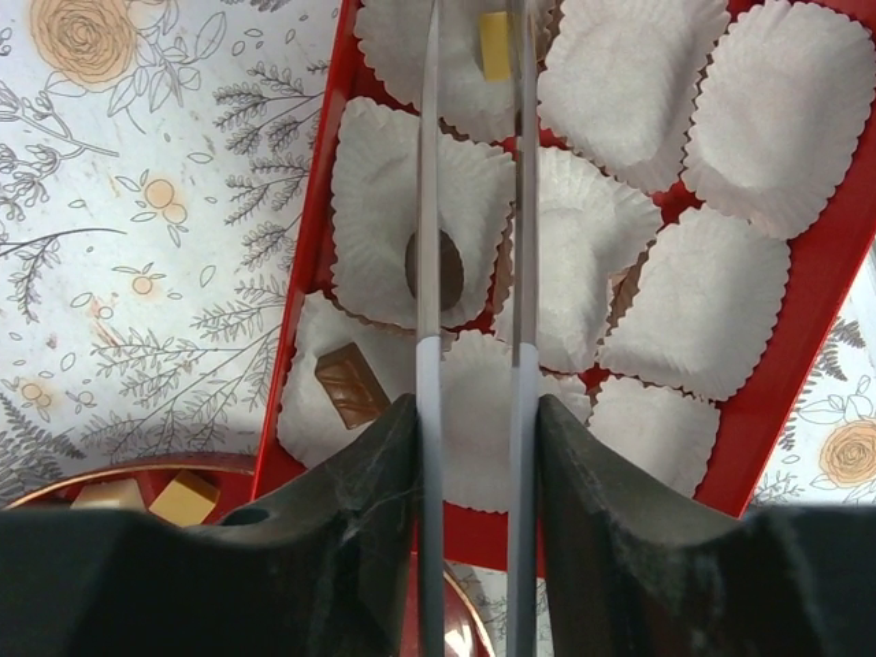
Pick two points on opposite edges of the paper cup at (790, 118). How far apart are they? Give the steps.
Physical size ≈ 6.6 cm
Endpoints: (701, 84), (855, 143)
Apparent size = √((855 - 701)² + (143 - 84)²) = 165 px
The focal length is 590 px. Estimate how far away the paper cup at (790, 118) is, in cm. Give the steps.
Depth = focal length × physical size / apparent size = 590 × 6.6 / 165 = 23.6 cm
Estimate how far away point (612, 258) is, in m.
0.254
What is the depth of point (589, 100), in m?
0.244
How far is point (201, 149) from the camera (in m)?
0.248
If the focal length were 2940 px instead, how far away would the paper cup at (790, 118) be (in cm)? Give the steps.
Depth = focal length × physical size / apparent size = 2940 × 6.6 / 165 = 117.6 cm
